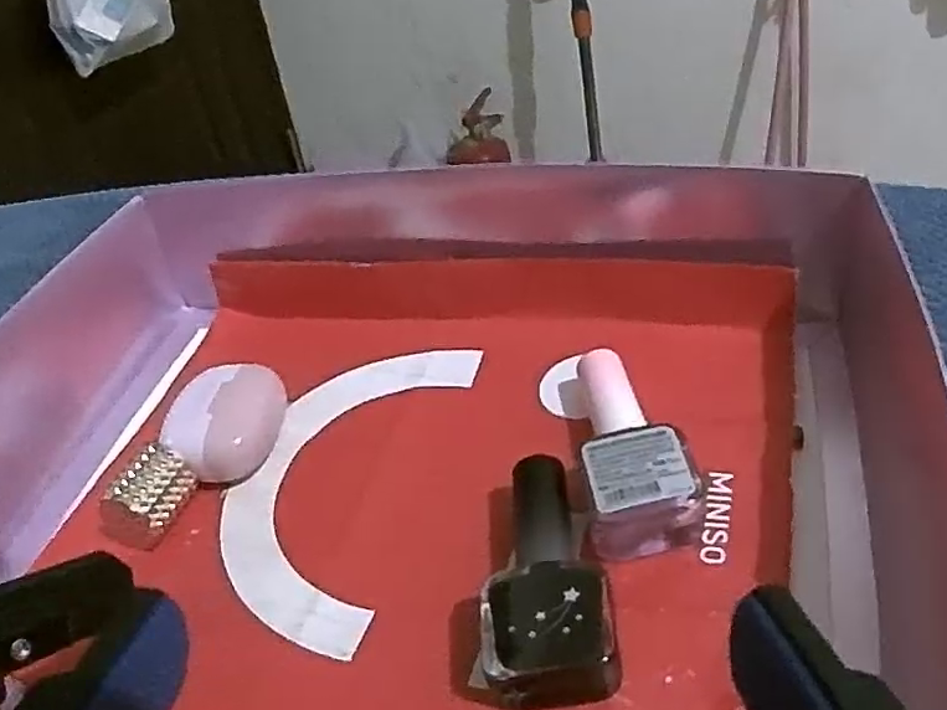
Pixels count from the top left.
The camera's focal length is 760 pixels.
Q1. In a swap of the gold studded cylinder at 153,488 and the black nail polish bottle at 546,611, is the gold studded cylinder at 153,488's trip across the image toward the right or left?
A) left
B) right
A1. B

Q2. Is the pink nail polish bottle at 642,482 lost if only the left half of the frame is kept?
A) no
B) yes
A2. B

